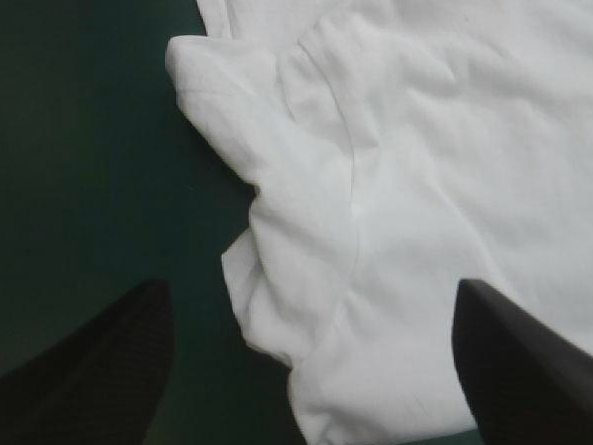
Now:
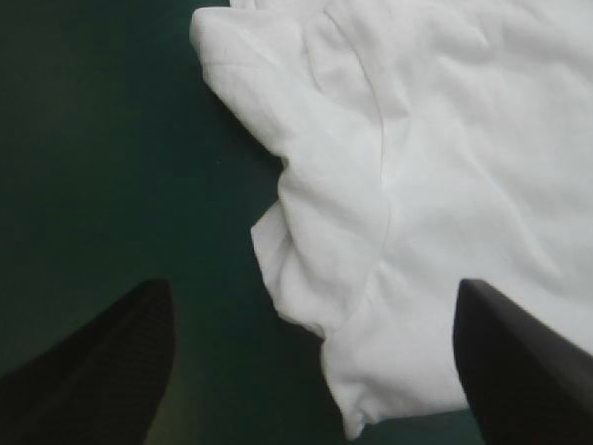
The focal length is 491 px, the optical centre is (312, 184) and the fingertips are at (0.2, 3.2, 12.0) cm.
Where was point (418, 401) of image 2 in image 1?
[383, 431]
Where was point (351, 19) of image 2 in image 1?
[324, 51]
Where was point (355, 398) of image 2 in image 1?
[321, 428]
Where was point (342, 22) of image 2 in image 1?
[316, 54]
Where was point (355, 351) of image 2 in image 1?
[322, 382]
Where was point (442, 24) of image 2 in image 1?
[411, 58]
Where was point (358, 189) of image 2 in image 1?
[328, 218]
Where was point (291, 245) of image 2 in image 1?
[260, 273]
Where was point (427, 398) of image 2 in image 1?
[392, 428]
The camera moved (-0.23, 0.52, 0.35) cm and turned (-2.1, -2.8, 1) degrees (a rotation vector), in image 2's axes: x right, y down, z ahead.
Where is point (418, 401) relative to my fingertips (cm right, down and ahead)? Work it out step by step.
In image 1: (383, 431)
Lens distortion: small
With the camera's turn undone = (383, 431) rotated by (2.1, 2.8, -1) degrees = (410, 409)
Disparity in x = 410 - 418 = -8 px, too small to triangulate
Depth: about 21.7 cm
Right of the camera = (x - centre x) * depth / focal length = (418 - 312) * 21.7 / 491 = 4.7 cm
Down from the camera = (y - centre y) * depth / focal length = (401 - 184) * 21.7 / 491 = 9.6 cm
From the fingertips = (right, down, depth) - fingertips = (4.7, 9.6, 21.7) - (0.2, 3.2, 12.0) = (4.5, 6.4, 9.7) cm
Would closing now pinch that exact spot? no
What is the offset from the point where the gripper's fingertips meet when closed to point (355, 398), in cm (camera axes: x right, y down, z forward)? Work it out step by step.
In image 1: (321, 428)
Lens distortion: small
With the camera's turn undone = (321, 428) rotated by (2.1, 2.8, -1) degrees = (349, 406)
Disparity in y = 406 - 398 = 8 px, too small to triangulate
Depth: about 21.2 cm
Right of the camera = (x - centre x) * depth / focal length = (355 - 312) * 21.2 / 491 = 1.9 cm
Down from the camera = (y - centre y) * depth / focal length = (398 - 184) * 21.2 / 491 = 9.2 cm
From the fingertips = (right, down, depth) - fingertips = (1.9, 9.2, 21.2) - (0.2, 3.2, 12.0) = (1.7, 6.0, 9.2) cm
Would closing now pinch that exact spot? no
